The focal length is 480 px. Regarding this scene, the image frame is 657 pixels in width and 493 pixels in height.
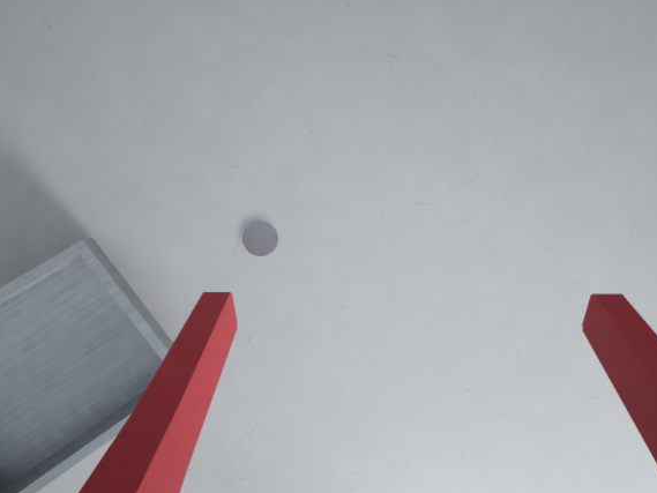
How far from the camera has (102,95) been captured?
1.040 ft

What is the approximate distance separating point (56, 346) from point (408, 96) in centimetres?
30.3

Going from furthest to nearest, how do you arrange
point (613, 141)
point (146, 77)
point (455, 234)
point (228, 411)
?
point (613, 141), point (455, 234), point (228, 411), point (146, 77)

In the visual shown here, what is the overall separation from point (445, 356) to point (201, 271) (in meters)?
0.209

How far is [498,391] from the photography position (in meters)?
0.416

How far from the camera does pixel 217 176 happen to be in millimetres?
339

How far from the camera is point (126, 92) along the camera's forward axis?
32.1 centimetres

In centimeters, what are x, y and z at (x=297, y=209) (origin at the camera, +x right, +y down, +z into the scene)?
(-2.2, -2.7, 35.6)

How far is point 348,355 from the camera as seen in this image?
37.4 cm

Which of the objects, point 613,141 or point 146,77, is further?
point 613,141

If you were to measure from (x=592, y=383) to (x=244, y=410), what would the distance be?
33.0 centimetres

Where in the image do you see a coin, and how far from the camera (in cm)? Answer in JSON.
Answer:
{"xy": [260, 238], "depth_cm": 34.8}

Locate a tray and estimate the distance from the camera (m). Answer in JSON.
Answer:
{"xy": [40, 379], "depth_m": 0.313}

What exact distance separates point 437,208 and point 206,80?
198 mm

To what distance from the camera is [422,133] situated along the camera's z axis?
1.250ft

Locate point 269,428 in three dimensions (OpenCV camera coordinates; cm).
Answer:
(-4.3, 13.6, 36.0)

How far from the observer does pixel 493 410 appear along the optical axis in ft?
1.364

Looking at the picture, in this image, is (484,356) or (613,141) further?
(613,141)

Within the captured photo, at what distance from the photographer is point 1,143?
11.95 inches
